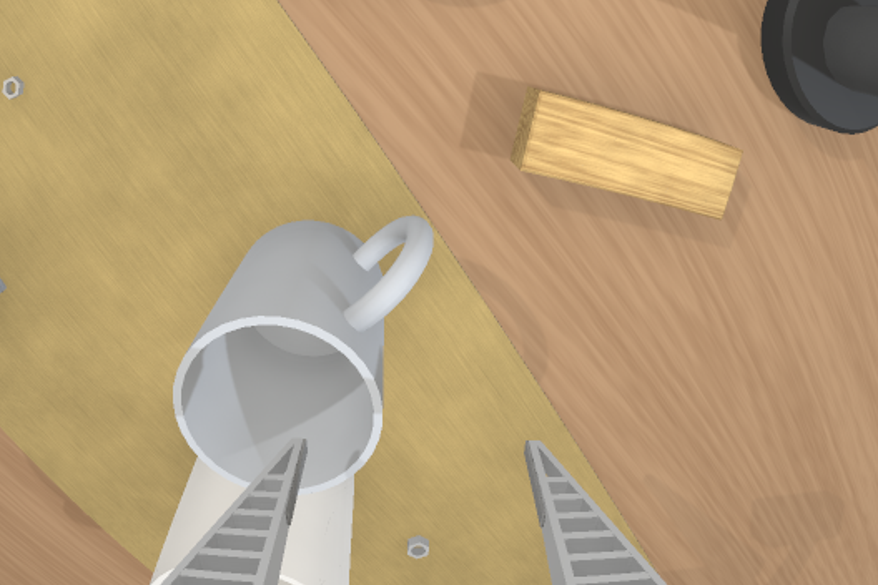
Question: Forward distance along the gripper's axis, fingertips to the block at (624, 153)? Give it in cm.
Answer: Approximately 10.2cm.

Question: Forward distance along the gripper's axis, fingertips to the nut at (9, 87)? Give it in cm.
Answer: Approximately 11.3cm.

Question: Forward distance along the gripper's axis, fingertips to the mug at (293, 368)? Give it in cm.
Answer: Approximately 10.0cm.

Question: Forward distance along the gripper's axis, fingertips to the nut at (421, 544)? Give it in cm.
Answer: Approximately 11.2cm.

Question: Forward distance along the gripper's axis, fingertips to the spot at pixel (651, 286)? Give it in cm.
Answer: Approximately 13.0cm.

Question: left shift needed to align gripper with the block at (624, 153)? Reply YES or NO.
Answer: NO.

